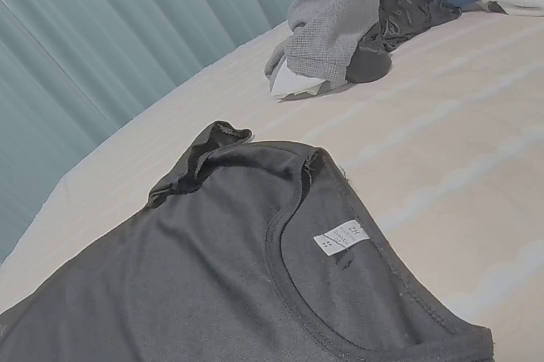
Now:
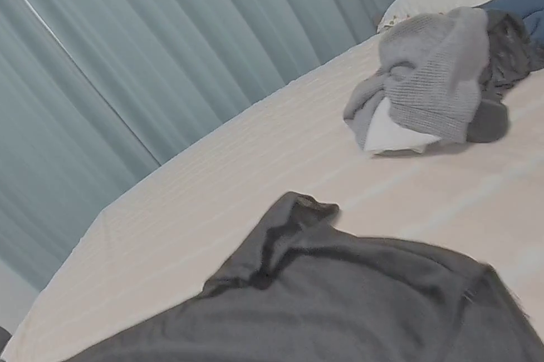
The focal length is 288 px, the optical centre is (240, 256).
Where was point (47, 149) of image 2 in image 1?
[6, 121]
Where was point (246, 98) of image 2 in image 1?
[198, 64]
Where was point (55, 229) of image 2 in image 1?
[18, 201]
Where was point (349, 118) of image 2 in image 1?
[269, 73]
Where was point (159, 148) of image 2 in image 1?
[114, 113]
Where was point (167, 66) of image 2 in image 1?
[122, 34]
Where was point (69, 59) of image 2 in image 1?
[26, 31]
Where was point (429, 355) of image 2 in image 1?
[281, 212]
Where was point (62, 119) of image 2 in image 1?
[21, 90]
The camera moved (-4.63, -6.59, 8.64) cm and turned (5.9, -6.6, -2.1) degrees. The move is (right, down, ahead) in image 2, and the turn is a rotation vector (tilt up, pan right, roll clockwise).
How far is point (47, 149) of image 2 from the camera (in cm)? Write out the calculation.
Match in image 1: (6, 121)
Lens distortion: too large to triangulate
Estimated depth ≈ 143.4 cm
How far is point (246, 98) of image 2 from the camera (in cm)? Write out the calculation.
Match in image 1: (198, 64)
Lens distortion: too large to triangulate
Estimated depth ≈ 131.2 cm
